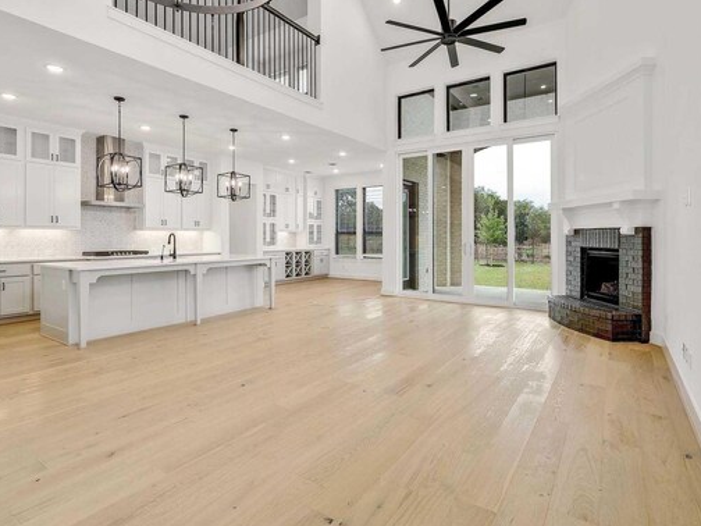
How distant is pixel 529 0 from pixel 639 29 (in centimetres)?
239

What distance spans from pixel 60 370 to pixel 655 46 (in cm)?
635

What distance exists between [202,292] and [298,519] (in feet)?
15.0

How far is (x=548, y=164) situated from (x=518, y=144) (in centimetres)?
61

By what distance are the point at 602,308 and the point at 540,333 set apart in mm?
768

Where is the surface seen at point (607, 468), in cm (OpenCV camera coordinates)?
(125, 100, 195)

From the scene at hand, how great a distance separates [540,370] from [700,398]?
122 cm

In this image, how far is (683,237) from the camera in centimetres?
299

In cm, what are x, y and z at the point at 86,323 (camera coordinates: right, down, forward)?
(-282, 65, 433)

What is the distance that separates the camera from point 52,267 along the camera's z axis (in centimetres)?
460

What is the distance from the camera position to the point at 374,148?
7749 millimetres

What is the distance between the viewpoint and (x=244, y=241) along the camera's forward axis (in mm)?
9836

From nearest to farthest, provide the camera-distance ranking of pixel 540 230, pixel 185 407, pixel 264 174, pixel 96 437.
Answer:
pixel 96 437
pixel 185 407
pixel 540 230
pixel 264 174

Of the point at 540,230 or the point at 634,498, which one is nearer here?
the point at 634,498

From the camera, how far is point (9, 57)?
154 inches

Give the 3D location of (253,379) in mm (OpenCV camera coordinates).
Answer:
(-779, 937, 3249)

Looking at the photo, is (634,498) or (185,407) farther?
(185,407)

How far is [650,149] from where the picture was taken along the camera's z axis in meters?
4.20

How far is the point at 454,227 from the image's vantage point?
718 cm

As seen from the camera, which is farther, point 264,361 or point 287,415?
point 264,361

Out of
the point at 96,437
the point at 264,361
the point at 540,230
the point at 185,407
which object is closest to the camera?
the point at 96,437

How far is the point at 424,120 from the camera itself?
24.9ft

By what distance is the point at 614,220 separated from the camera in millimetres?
4605
